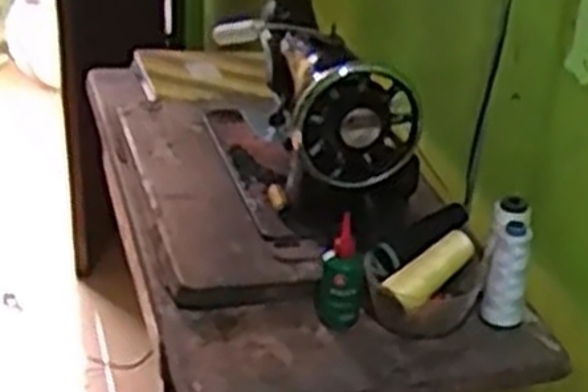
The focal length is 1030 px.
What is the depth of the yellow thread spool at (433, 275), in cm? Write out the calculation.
Endpoints: (393, 299), (472, 240)
True span ~ 10.2 cm
Span in pixels = sqrt((472 - 393)**2 + (299 - 240)**2) = 99 px
Distance from the camera = focal length * true span / span in pixels = 1030 * 10.2 / 99 = 106.1 cm
